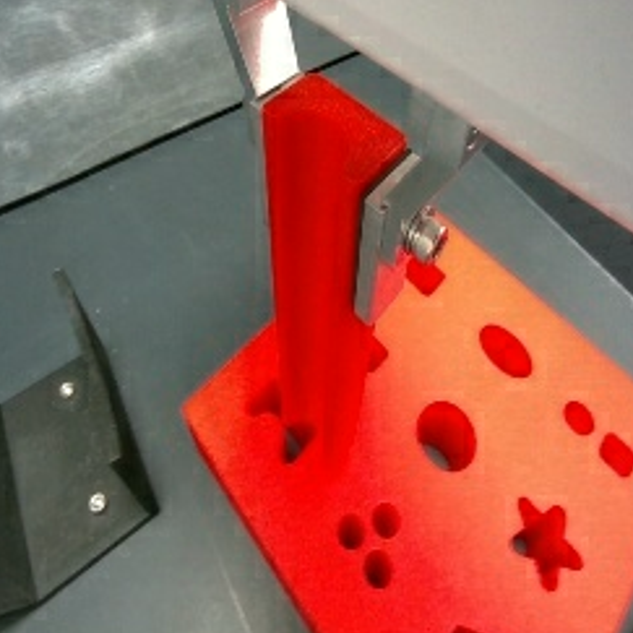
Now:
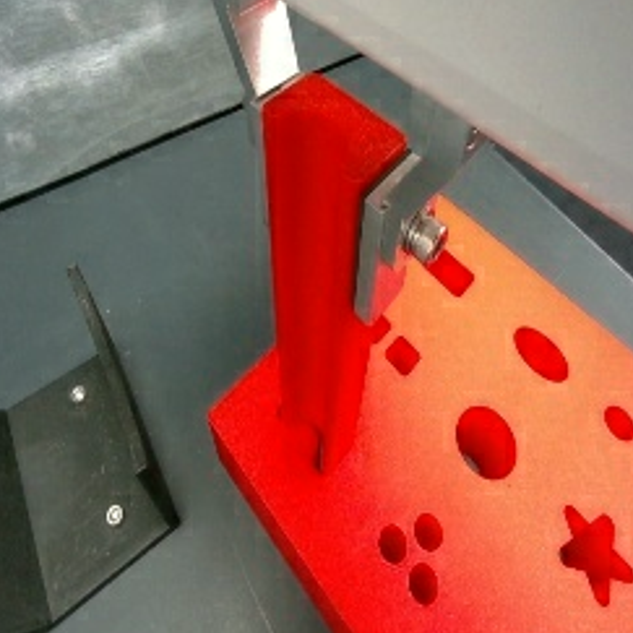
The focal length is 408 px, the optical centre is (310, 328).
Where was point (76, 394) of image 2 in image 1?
[65, 389]
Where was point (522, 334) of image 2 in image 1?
[488, 332]
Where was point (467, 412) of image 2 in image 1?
[430, 407]
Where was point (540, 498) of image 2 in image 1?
[496, 490]
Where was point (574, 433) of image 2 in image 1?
[533, 428]
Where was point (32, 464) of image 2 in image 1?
[23, 455]
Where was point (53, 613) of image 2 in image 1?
[39, 592]
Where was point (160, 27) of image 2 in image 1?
[150, 35]
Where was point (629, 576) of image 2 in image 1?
[577, 564]
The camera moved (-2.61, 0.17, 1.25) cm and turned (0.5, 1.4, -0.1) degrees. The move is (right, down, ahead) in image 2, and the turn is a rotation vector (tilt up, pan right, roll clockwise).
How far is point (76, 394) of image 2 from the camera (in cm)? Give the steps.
Same point in image 1: (65, 389)
Lens distortion: small, but non-square pixels can throw off triangulation
Depth by eye ≈ 28.4 cm
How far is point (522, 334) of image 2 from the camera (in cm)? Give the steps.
Same point in image 1: (488, 332)
Lens distortion: small
With the camera's turn undone = (488, 332) rotated by (-0.5, -1.4, 0.1) degrees = (476, 336)
Disparity in x = 476 - 522 = -46 px
Pixels from centre = 476 - 310 = 166 px
Depth = (focal length · move right - pixels from centre · move ahead) / disparity = (408 · (-2.61) - 166 · 1.25) / (-46) = (-1064.88 - 207.5) / (-46) = -1272.38 / (-46) = 27.7 cm
